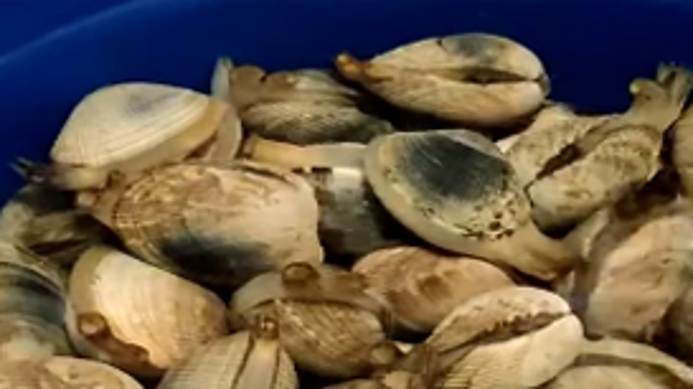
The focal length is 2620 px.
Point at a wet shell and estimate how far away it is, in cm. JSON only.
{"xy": [217, 219], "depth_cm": 49.0}
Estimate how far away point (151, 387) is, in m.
0.491
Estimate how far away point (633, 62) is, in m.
0.540
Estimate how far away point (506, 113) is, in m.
0.513
